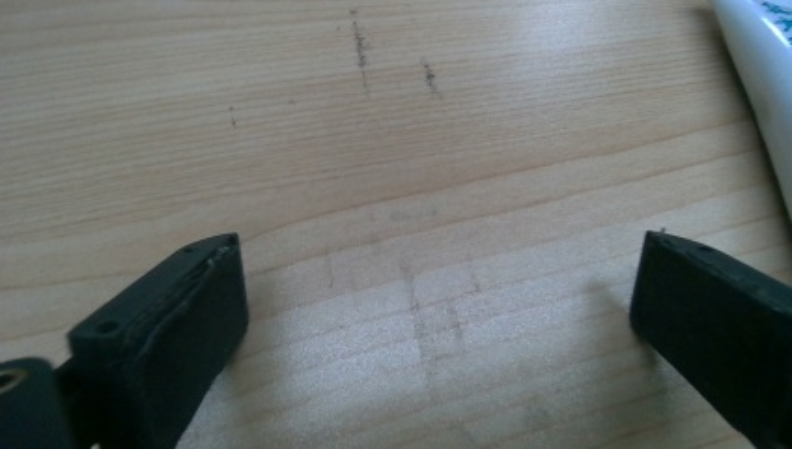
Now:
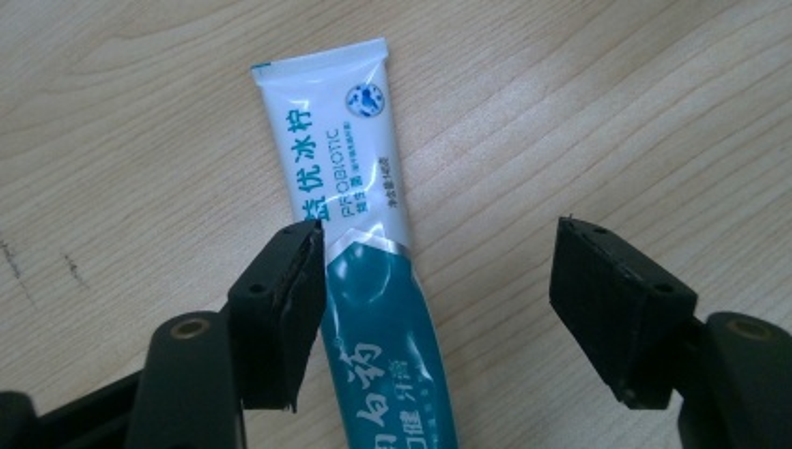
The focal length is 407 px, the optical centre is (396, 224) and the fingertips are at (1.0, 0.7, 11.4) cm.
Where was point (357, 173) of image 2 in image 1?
out of view
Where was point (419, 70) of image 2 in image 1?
out of view
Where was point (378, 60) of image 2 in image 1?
out of view
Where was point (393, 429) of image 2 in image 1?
out of view
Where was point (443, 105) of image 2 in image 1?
out of view
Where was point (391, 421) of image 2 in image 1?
out of view
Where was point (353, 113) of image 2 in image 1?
out of view
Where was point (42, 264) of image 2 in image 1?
[394, 64]
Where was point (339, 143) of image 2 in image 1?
out of view
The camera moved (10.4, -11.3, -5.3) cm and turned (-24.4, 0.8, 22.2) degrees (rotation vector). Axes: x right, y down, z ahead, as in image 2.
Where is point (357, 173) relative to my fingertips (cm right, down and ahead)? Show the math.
In image 1: out of view, so can't triangulate
Depth by eye ≈ 12.6 cm
Right of the camera = (x - centre x) × depth / focal length = (357 - 396) × 12.6 / 407 = -1.2 cm
Down from the camera = (y - centre y) × depth / focal length = (173 - 224) × 12.6 / 407 = -1.6 cm
From the fingertips = (right, down, depth) - fingertips = (-1.2, -1.6, 12.6) - (1.0, 0.7, 11.4) = (-2.2, -2.3, 1.2) cm
Between the fingers? no
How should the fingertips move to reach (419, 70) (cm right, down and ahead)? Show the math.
In image 1: out of view, so can't triangulate
Depth by eye ≈ 14.3 cm
Right of the camera = (x - centre x) × depth / focal length = (419 - 396) × 14.3 / 407 = 0.8 cm
Down from the camera = (y - centre y) × depth / focal length = (70 - 224) × 14.3 / 407 = -5.4 cm
From the fingertips = (right, down, depth) - fingertips = (0.8, -5.4, 14.3) - (1.0, 0.7, 11.4) = (-0.2, -6.1, 2.9) cm
Between the fingers? no
